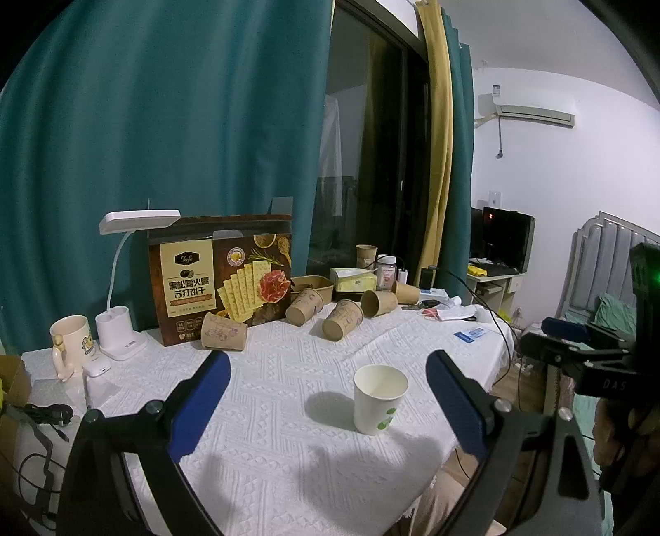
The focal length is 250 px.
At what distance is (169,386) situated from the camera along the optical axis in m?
0.34

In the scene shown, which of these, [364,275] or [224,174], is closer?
[224,174]

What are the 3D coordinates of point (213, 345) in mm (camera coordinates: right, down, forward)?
(-227, 128, 458)

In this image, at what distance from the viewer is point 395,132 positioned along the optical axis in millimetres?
1228

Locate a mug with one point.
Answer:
(69, 342)

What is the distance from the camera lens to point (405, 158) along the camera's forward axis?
4.084ft

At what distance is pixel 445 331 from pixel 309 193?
0.52 metres

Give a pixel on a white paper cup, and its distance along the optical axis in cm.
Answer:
(380, 399), 27.0 cm

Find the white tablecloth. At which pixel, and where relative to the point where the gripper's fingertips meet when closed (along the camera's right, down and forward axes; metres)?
[288, 412], offset (-0.057, 0.161, 0.208)

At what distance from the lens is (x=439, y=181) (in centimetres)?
109.6

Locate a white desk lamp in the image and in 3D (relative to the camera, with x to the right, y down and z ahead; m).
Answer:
(123,313), at (-0.429, 0.069, 0.404)

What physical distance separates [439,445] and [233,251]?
51.5cm

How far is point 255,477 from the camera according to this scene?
0.22 meters

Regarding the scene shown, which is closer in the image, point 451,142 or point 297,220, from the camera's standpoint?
point 297,220

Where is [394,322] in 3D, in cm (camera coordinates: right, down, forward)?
(17.8, 10.8, 64.9)

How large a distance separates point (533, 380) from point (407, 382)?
1.96m

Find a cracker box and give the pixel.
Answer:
(222, 280)

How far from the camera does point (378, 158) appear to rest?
1.34m

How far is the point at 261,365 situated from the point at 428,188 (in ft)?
3.84

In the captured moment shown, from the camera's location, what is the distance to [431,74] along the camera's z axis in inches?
37.37

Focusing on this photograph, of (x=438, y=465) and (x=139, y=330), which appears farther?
(x=139, y=330)

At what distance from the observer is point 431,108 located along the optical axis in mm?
1062
